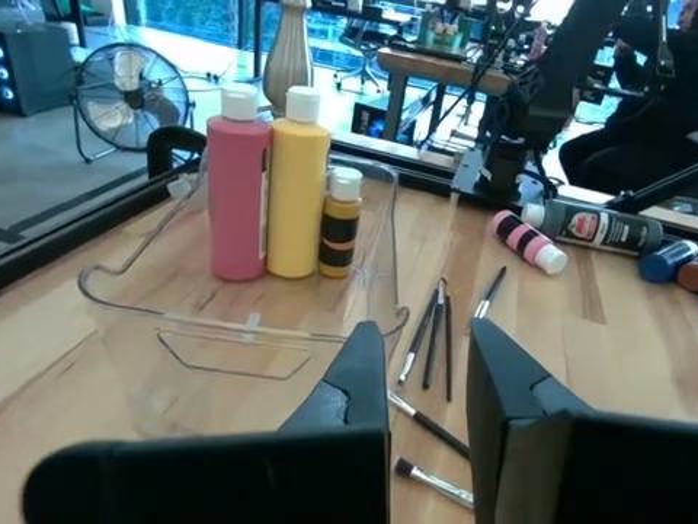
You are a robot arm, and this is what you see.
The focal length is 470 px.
Give me the depth of the spot at pixel (x=82, y=288). Report lengths in cm.
23.4 centimetres
Quick one: depth of the spot at pixel (x=51, y=368) in cm?
32.2 centimetres
how much deeper in the frame is the spot at pixel (x=500, y=69) than the spot at pixel (x=502, y=237)
Report lengths in cm.
115.5 centimetres
